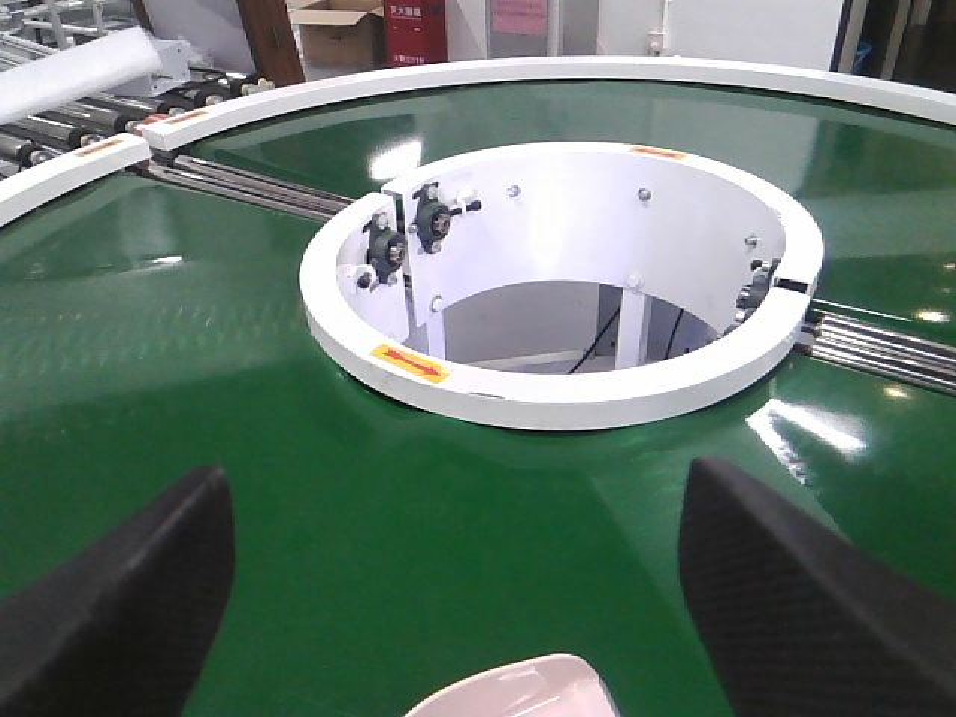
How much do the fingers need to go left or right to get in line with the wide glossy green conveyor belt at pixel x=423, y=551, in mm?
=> Left: 21 mm
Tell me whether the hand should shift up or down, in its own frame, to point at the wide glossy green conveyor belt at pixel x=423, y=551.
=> Down
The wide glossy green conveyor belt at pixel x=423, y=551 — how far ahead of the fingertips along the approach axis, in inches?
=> 13.6 in
